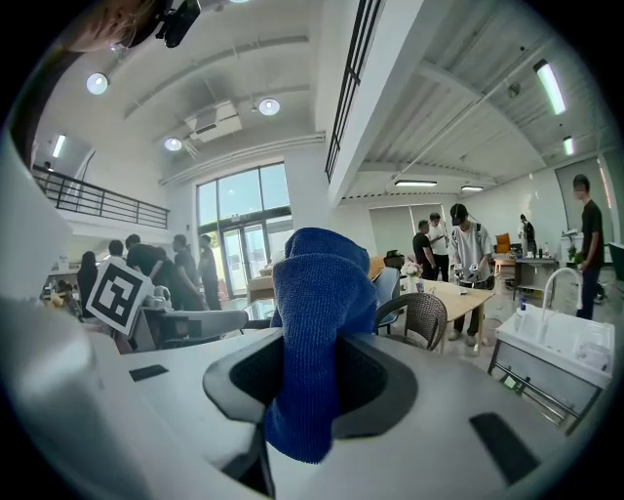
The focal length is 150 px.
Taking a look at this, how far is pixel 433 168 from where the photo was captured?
245.9 cm

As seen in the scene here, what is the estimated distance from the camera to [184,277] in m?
1.640

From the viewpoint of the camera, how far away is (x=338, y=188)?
293.9 centimetres

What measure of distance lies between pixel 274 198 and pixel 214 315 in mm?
4900

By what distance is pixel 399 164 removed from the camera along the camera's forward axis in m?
2.366

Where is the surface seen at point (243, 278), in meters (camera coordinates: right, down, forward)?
(-2.245, 0.772, 4.502)

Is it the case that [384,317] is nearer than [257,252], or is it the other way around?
[384,317]

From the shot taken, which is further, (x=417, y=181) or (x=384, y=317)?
(x=417, y=181)

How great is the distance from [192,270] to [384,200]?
527.7 centimetres

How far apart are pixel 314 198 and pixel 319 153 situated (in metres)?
1.623

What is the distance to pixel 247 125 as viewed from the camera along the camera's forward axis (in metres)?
3.519

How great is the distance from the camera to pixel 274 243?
456.3cm

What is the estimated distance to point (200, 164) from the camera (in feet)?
12.235

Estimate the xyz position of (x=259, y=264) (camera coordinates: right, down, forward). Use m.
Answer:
(-1.673, 0.291, 4.539)

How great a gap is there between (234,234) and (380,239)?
15.589 feet

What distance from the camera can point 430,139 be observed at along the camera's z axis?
1606 millimetres

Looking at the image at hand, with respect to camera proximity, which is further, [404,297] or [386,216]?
[386,216]

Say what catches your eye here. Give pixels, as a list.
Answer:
- blue cloth (322, 293)
